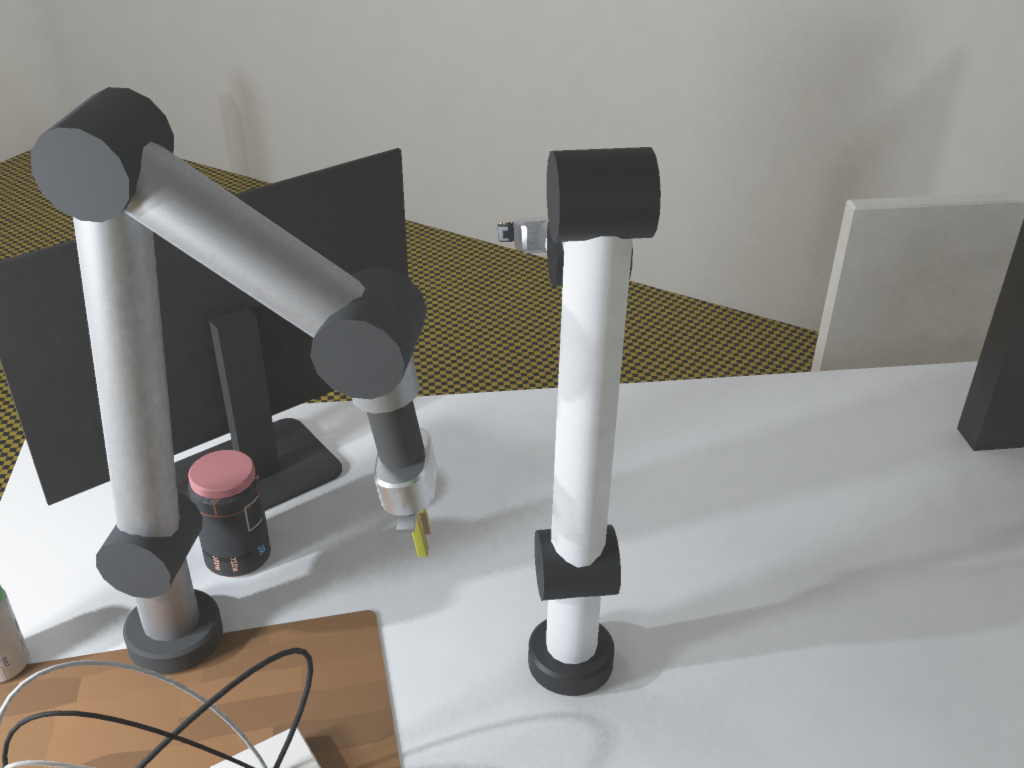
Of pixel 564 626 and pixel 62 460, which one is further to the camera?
pixel 62 460

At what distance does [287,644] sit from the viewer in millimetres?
1314

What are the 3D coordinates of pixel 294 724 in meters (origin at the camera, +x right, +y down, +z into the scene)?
(-0.231, 0.361, 1.134)

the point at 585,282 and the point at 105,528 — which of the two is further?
the point at 105,528

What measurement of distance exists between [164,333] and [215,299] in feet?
0.255

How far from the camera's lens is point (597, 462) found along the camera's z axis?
1.071 m

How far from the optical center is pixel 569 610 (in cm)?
120.1

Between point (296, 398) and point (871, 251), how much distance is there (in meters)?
1.147

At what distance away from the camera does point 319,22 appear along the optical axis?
3.335 m

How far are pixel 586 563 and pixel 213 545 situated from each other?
510 millimetres

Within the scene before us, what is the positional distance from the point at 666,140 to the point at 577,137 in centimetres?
27.6

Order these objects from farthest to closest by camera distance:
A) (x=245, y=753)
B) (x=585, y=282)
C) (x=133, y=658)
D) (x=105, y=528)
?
(x=105, y=528) > (x=133, y=658) > (x=245, y=753) > (x=585, y=282)

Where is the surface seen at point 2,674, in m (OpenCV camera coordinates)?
(-0.596, 0.340, 1.252)

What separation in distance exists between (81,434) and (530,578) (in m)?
0.606

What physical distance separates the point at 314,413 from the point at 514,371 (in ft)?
3.984

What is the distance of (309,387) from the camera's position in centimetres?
156.0

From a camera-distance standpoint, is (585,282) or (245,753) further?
(245,753)

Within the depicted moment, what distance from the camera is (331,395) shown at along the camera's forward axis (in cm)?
277.2

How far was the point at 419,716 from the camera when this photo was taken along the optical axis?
4.045 feet

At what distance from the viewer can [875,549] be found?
4.791ft

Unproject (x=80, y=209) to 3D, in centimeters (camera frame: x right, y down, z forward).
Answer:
(-37.1, -15.0, 92.0)

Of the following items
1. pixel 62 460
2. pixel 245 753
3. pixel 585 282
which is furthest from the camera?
pixel 62 460

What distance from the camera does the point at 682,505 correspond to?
1530mm
